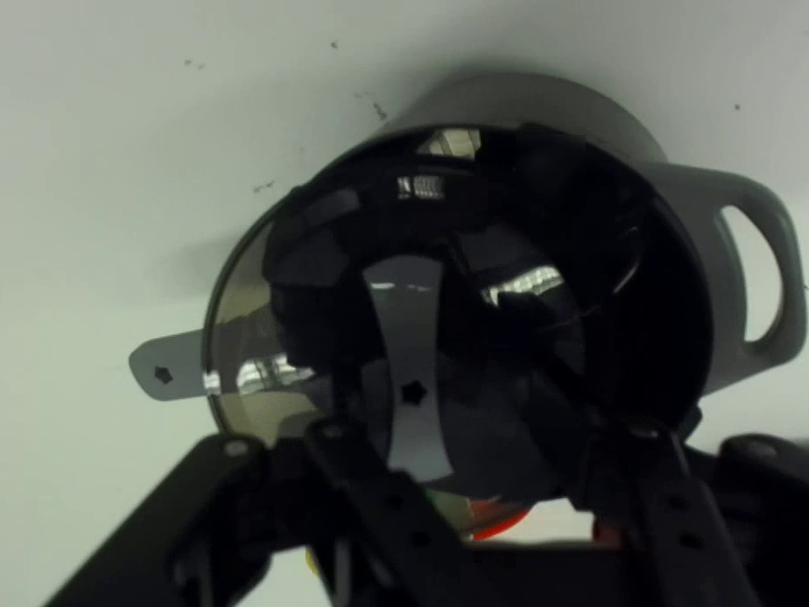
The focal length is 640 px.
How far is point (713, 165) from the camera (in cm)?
21.0
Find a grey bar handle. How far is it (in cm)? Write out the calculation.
Pixel: (696, 190)
Edge pixels: (708, 170), (765, 369)
Size in the image = sqrt((765 - 708)^2 + (369 - 170)^2) = 207 px
Actual size ≈ 5.0 cm
Distance = focal length * actual size / size in the image = 640 * 5.0 / 207 = 15.5 cm
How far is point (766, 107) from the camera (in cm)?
19.8
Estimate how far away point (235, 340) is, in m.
0.17
